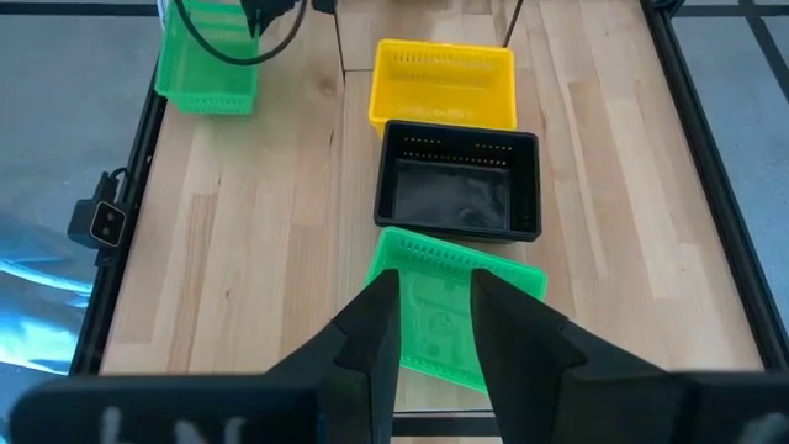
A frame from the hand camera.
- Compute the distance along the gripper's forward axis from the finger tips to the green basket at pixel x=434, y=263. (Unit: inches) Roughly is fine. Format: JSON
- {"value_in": 11}
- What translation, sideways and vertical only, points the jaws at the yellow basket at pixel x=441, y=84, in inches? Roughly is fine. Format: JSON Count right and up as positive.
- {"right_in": 2, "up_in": 1}
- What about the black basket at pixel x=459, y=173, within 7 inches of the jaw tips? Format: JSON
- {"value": false}
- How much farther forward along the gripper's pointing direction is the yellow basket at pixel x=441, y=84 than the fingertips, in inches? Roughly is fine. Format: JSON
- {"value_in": 17}
